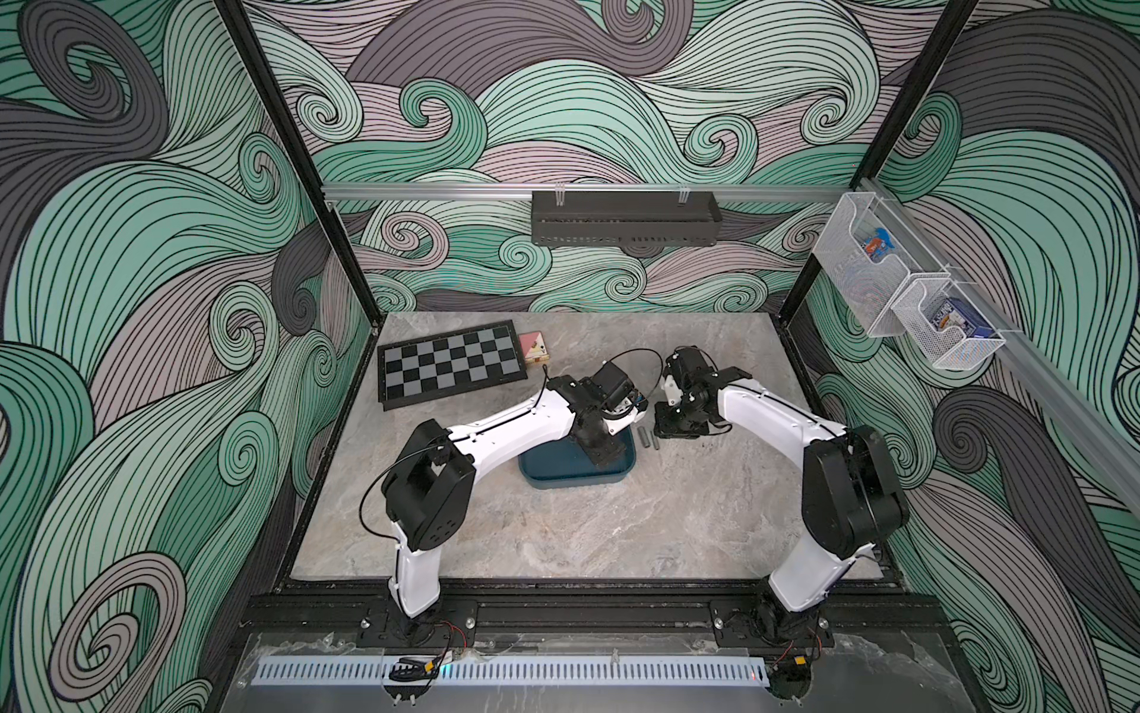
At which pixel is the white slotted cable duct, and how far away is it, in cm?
(623, 669), 70.8 cm
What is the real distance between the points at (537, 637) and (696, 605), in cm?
28.9
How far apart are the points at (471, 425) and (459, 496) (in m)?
0.09
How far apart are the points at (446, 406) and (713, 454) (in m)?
0.63
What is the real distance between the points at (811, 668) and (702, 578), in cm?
20.2
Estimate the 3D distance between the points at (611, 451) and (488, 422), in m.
0.30
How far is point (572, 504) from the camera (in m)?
0.89
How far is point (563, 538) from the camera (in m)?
0.84
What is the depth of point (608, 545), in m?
0.84
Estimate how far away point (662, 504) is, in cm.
89.0
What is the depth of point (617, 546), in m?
0.84
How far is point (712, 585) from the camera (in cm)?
81.8
